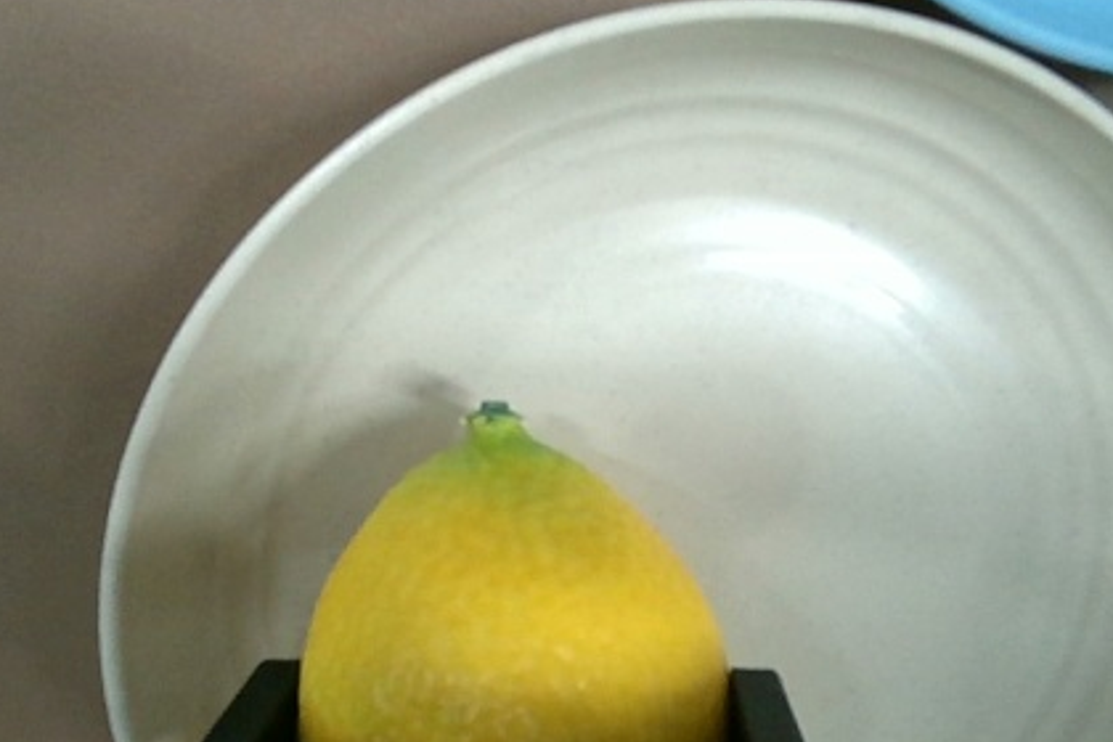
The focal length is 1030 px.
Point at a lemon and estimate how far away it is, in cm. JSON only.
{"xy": [515, 714], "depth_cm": 12.3}
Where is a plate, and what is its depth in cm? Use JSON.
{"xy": [894, 396], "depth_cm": 18.5}
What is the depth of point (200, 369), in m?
0.160
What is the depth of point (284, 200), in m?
0.153
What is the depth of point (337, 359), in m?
0.172
